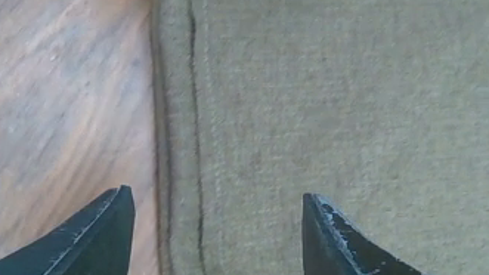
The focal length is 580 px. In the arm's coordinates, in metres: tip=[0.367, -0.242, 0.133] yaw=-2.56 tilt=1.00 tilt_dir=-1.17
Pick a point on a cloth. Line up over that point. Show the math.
Cloth: at (380, 68)
Going straight down, the gripper lands at: (156, 198)
Error right in the image ≈ 0.112 m
Error up in the image ≈ 0.065 m
Image right, in the arm's axes = (cos(yaw), sin(yaw)) = (cos(-2.56), sin(-2.56)) = (-0.836, -0.549)
Image up, in the arm's axes = (-sin(yaw), cos(yaw)) = (0.549, -0.836)
Move = error right × image right + error up × image up = 0.112 × (-0.836, -0.549) + 0.065 × (0.549, -0.836) = (-0.058, -0.116) m
Goal = tip + move = (0.367, -0.242) + (-0.058, -0.116) = (0.309, -0.358) m
Length of the move = √((-0.058)² + (-0.116)²) = 0.130 m
Lined up before the move (within 0.02 m)? 0.130 ≥ 0.02, so no
